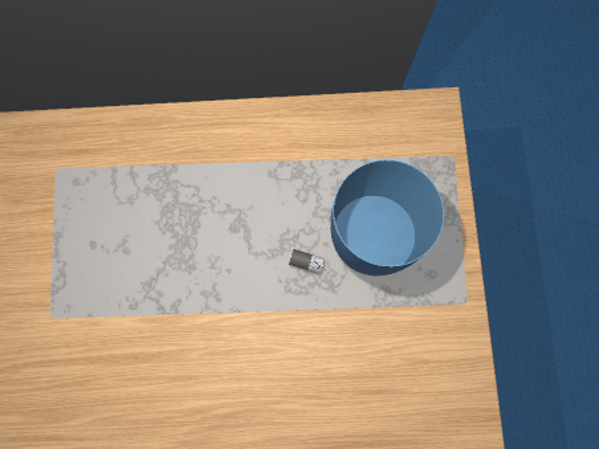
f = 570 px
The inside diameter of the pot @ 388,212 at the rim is 5.9 inches.
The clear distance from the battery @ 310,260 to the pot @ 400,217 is 0.8 inches.
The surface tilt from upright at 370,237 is 90°.
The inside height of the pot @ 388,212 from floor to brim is 4.8 inches.
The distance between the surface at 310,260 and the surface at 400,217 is 6.5 inches.
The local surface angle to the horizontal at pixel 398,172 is 88°.
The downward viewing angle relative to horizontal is 74°.
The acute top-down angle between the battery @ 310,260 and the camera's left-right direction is 17°.
